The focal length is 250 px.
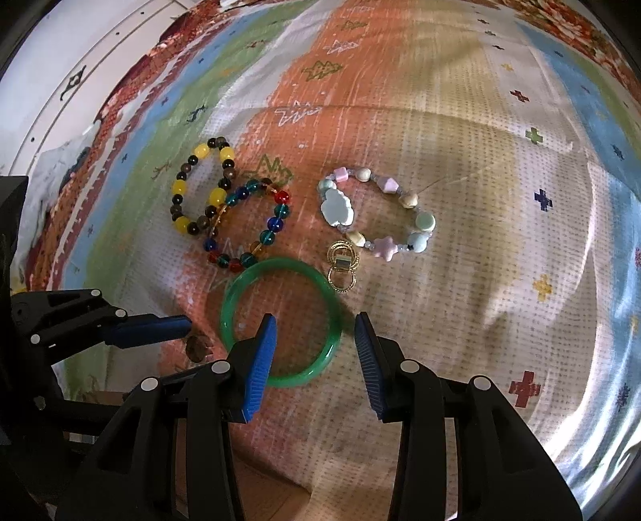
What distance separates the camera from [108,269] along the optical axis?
18.5cm

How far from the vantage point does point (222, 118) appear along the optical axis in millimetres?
202

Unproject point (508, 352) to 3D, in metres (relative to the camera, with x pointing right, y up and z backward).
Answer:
(0.098, -0.046, -0.094)

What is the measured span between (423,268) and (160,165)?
26.4 cm

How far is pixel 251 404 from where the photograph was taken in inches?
2.69

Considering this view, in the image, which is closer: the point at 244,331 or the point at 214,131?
the point at 244,331

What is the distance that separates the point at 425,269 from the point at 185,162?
20.8 cm

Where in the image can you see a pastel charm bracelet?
(336,208)

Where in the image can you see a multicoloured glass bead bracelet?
(282, 196)

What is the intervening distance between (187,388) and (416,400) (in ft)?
0.24

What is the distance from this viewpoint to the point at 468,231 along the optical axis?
117mm

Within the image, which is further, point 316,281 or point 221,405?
point 316,281

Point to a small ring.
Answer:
(198, 346)

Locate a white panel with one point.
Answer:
[60, 80]

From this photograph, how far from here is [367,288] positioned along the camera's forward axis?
12.6cm

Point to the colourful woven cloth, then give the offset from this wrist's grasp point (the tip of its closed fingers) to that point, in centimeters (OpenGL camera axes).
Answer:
(481, 241), offset (8.7, 4.8, 1.6)

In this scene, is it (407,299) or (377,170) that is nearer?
(407,299)

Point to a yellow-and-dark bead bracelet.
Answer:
(180, 186)

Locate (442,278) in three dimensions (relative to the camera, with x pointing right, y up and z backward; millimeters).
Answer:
(63, -8, -116)

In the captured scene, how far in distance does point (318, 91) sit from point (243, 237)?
0.471ft

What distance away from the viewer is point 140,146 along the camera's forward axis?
246 millimetres

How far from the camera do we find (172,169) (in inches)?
7.84

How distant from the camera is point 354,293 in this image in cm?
12.7
